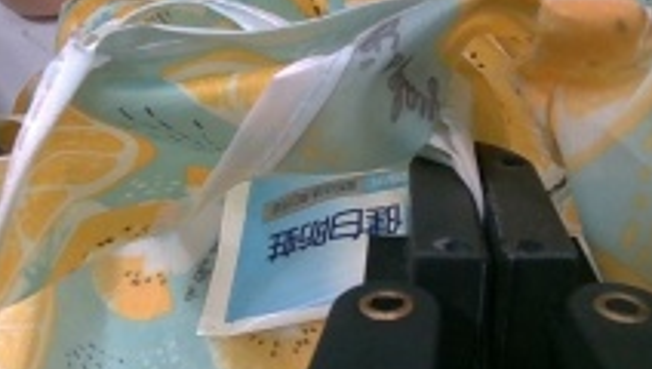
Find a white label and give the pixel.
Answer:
(306, 247)

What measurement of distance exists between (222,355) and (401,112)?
0.300ft

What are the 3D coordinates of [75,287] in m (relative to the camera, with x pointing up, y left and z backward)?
(-0.027, 0.065, -0.185)

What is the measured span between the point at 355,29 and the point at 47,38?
22.9 centimetres

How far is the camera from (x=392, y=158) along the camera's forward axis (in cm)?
11.5

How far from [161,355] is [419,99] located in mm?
106

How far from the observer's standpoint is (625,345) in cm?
6.1

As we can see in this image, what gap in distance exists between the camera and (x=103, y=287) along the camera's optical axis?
0.609 feet

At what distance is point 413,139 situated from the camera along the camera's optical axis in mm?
109

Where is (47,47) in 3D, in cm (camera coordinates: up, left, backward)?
(5.7, 11.5, -28.8)

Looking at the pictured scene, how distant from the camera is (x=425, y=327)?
0.216 feet

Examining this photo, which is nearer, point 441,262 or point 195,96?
point 441,262

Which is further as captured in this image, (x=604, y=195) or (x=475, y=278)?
(x=604, y=195)

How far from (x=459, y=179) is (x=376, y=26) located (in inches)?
1.00

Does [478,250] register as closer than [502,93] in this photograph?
Yes

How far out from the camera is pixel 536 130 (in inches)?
4.57

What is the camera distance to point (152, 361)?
176 mm

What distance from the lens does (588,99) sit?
10.8cm
